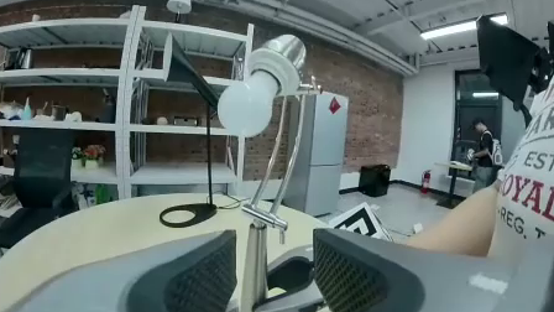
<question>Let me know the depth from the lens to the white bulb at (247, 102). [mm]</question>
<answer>150 mm</answer>
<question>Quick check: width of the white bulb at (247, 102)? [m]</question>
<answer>0.042 m</answer>
